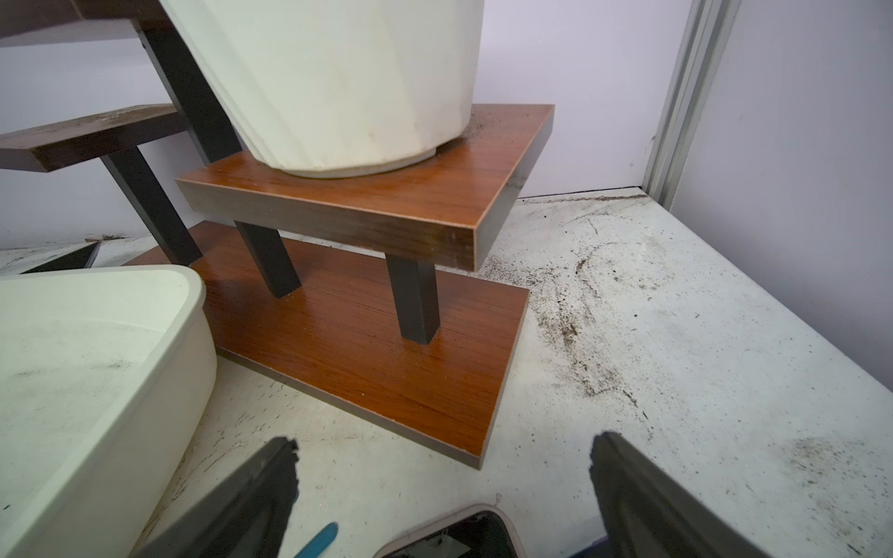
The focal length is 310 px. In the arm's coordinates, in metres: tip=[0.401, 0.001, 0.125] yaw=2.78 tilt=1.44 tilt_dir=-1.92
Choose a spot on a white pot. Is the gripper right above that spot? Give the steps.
White pot: pixel (342, 82)
Where the gripper would land: below the image
Offset right in the image ≈ -0.026 m
Offset up in the image ≈ 0.065 m
Image right, in the arm's axes = (cos(yaw), sin(yaw)) = (cos(2.78), sin(2.78)) = (-0.935, 0.354)
Image up, in the arm's axes = (-sin(yaw), cos(yaw)) = (-0.354, -0.935)
Move = offset right * image right + offset up * image up = -0.026 * (-0.935, 0.354) + 0.065 * (-0.354, -0.935) = (0.001, -0.070) m
Goal = tip + move = (0.401, 0.001) + (0.001, -0.070) = (0.402, -0.069) m
Distance to move = sqrt(0.001^2 + (-0.070)^2) = 0.070 m
Lined up (within 0.02 m)? 0.070 >= 0.02, so no
